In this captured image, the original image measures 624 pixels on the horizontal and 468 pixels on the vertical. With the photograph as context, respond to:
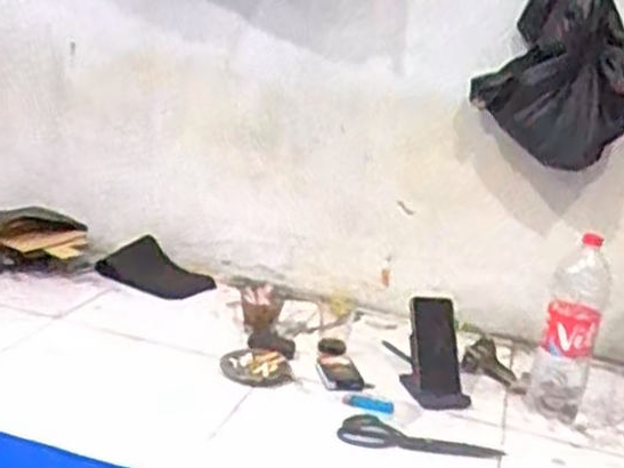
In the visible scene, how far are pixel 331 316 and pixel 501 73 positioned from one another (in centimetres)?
54.3

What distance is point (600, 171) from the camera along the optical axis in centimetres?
164.8

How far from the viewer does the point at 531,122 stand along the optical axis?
1602 mm

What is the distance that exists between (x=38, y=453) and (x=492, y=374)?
82.6cm

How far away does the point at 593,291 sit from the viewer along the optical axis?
1340 mm

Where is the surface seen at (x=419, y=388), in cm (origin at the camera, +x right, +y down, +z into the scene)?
(17.5, 25.2, 145.4)

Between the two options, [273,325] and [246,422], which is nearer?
[246,422]

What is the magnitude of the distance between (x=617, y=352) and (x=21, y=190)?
1230mm

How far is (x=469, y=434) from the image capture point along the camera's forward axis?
1.355 meters

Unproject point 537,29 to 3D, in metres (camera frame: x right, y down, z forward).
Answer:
(0.406, -0.368, 1.603)

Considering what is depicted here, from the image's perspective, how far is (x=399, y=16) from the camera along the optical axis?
1.730m

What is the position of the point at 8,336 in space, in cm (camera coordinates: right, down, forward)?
(-51.2, 17.2, 149.2)

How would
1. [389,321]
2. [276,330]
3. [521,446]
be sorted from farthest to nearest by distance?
1. [389,321]
2. [276,330]
3. [521,446]

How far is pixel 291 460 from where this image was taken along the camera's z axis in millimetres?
1305

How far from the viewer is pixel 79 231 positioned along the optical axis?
5.634 feet

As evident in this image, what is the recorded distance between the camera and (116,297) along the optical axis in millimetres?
1660

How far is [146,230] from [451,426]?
892mm

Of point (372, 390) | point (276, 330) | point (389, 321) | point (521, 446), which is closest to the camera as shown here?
point (521, 446)

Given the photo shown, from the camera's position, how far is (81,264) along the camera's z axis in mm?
1701

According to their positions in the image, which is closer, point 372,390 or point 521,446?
point 521,446

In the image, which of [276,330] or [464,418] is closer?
[464,418]

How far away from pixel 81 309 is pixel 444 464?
714 mm

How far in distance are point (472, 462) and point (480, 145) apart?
0.616 meters
